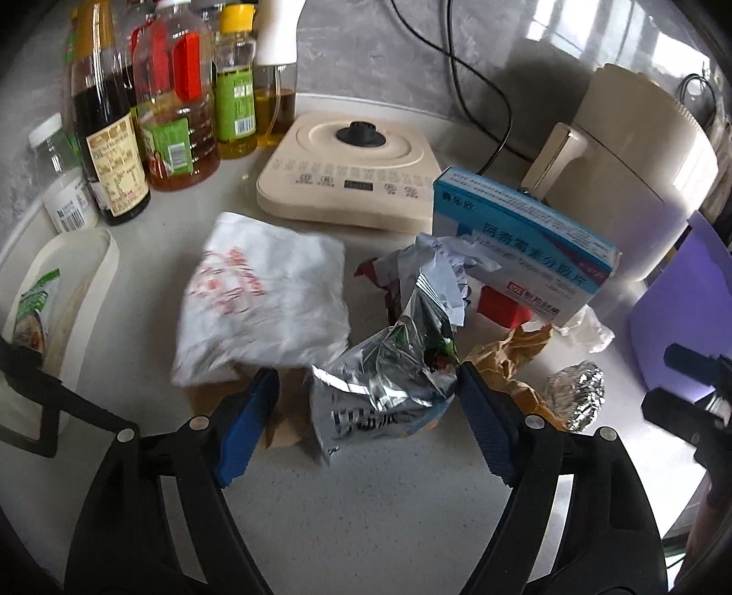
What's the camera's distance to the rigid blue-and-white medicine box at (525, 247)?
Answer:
About 128 mm.
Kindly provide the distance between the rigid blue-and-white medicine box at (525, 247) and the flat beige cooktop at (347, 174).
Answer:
Approximately 163 mm.
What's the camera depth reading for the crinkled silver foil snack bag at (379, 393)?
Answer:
Looks like 99 mm.
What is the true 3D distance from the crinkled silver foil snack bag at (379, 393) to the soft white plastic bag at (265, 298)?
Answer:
About 67 mm.
